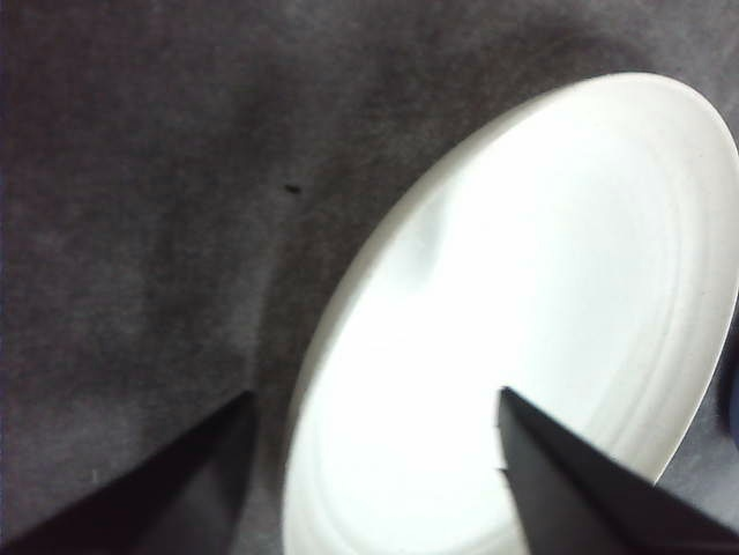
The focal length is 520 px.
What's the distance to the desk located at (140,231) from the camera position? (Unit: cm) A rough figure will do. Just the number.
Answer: 11
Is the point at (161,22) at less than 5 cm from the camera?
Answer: no
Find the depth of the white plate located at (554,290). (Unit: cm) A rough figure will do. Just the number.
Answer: 19
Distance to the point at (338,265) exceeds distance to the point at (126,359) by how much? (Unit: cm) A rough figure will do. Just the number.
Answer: 2
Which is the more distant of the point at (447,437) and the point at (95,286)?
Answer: point at (447,437)
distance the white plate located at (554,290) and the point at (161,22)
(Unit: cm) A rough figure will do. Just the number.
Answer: 15
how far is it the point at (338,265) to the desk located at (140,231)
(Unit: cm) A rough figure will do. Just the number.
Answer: 5
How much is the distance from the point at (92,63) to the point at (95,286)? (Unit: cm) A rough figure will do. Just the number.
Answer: 4
